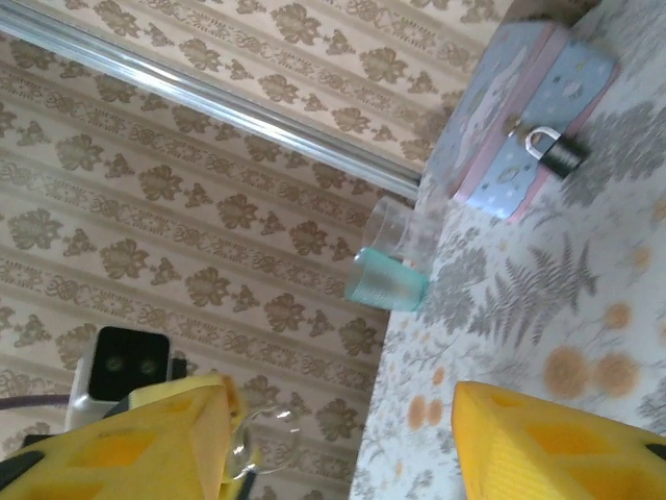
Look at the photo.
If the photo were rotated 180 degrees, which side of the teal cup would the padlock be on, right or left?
left

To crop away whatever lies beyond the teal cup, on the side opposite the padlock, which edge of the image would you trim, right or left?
left

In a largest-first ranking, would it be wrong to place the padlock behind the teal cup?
no

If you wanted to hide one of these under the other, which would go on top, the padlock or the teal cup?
the teal cup

